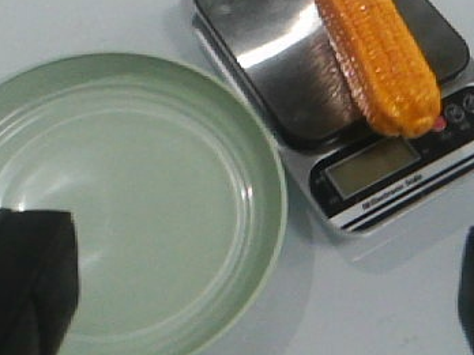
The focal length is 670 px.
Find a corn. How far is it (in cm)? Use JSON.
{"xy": [384, 68], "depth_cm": 35.8}
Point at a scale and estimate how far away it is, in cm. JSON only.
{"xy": [260, 31], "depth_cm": 41.1}
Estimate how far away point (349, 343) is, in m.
0.355
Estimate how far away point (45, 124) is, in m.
0.397
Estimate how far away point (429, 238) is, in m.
0.390
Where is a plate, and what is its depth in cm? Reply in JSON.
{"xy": [134, 143], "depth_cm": 39.9}
